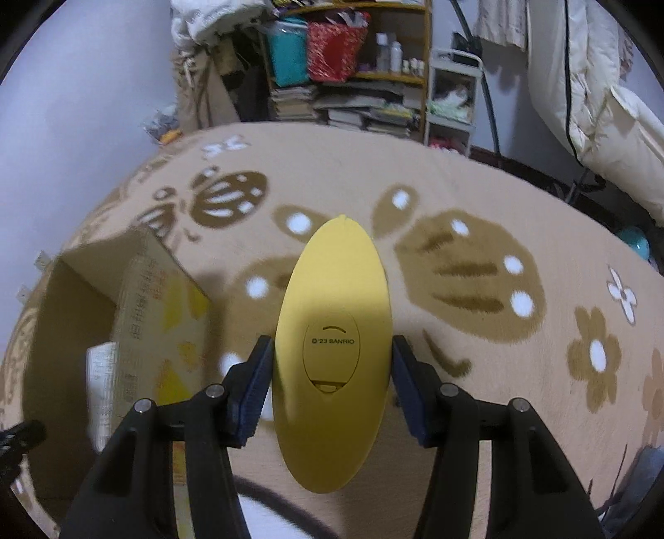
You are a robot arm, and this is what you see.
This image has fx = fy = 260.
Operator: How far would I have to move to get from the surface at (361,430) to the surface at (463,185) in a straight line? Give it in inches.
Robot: 12.8 inches.
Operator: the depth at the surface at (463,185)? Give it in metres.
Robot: 0.300 metres.
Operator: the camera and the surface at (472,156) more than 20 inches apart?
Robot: Yes.
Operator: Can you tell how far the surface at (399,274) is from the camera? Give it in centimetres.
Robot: 22.8 centimetres.
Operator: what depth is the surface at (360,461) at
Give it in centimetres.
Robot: 9.1 centimetres.
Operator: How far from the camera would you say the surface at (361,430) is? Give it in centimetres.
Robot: 9.6 centimetres.
